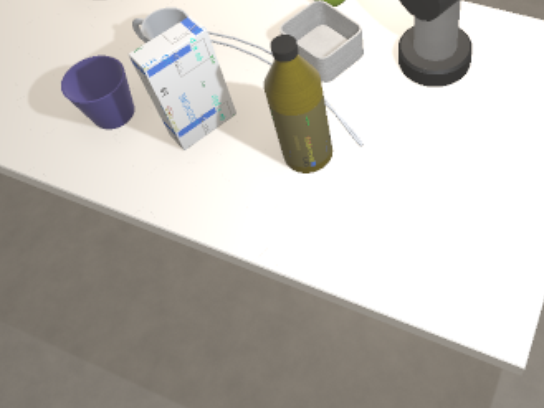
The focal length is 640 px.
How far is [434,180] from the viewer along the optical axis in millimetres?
823

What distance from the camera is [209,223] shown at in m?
0.85

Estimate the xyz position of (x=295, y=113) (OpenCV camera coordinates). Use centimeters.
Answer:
(2.8, -10.8, 75.3)

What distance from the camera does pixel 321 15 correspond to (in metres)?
0.98

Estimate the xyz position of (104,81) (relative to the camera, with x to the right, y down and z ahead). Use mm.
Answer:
(-239, -180, 967)

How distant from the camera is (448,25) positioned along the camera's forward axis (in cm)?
82.4

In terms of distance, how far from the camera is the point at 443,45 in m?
0.85

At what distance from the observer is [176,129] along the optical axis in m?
0.88

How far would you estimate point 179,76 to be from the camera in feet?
2.69

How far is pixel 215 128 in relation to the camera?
0.93 metres

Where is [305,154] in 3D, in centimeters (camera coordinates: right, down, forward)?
(4.4, -6.4, 82.6)

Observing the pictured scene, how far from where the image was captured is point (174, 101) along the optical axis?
84.3cm
